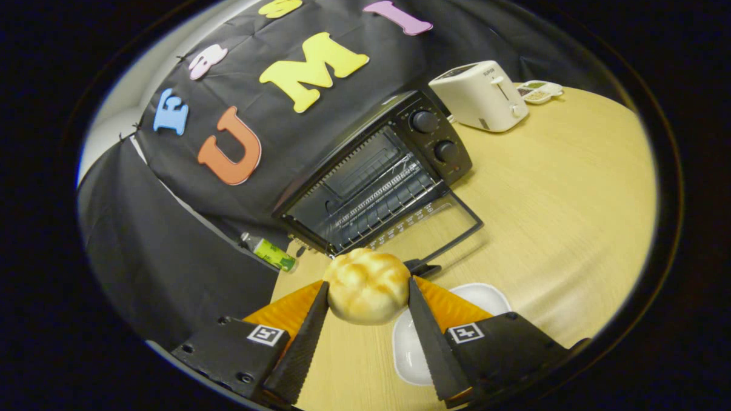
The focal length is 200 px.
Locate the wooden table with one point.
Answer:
[551, 188]

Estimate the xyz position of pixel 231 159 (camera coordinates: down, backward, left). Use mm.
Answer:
(-217, -659, 548)

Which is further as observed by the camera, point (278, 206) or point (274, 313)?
point (278, 206)

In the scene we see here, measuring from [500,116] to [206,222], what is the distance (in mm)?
1140

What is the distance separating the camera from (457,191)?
0.332 metres

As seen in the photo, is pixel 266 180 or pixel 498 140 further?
pixel 266 180

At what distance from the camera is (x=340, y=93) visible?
572 mm

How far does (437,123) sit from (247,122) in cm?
70.7

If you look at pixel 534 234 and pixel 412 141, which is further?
pixel 412 141

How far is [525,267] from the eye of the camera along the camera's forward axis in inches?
6.06

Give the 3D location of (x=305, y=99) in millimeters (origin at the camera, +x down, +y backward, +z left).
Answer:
(-430, -582, 211)

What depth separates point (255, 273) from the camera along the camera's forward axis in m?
0.773

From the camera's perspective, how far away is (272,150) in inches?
25.70

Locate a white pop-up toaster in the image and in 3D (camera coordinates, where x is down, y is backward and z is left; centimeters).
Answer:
[480, 96], at (-23.3, -26.4, -20.9)

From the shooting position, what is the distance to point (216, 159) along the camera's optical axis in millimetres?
653

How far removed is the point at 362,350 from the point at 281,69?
0.950m

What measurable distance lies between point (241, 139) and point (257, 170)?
163 millimetres

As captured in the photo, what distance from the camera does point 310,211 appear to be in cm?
37.4

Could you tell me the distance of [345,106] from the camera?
23.20 inches
